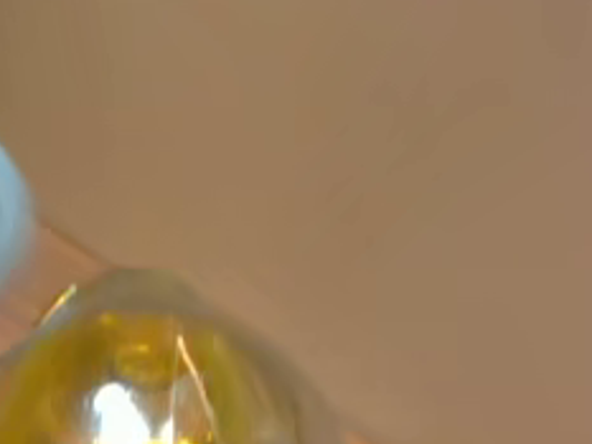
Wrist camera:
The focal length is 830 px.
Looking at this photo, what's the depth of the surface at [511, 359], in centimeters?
About 67.8 cm.

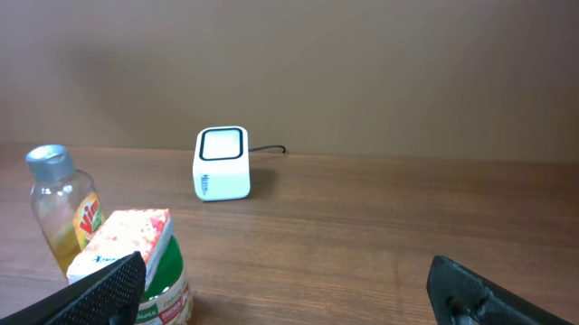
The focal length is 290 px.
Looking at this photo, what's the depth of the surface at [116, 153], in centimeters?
About 68.4 cm.

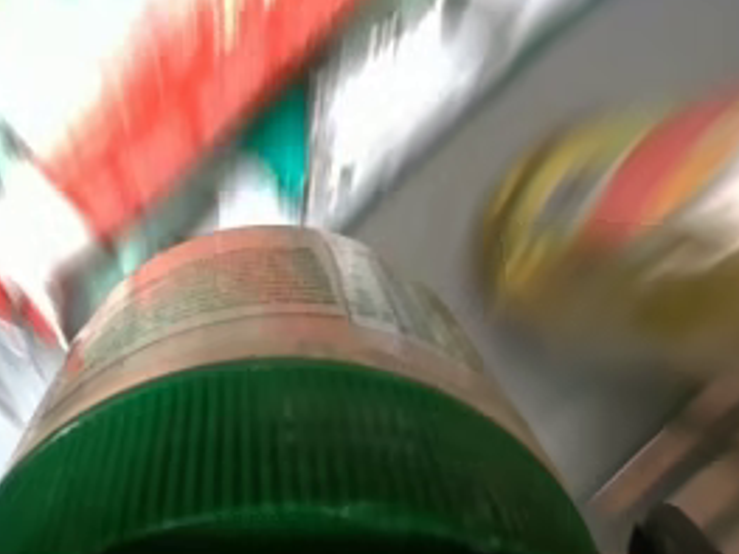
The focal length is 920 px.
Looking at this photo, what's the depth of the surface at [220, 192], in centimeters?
About 22.9 cm.

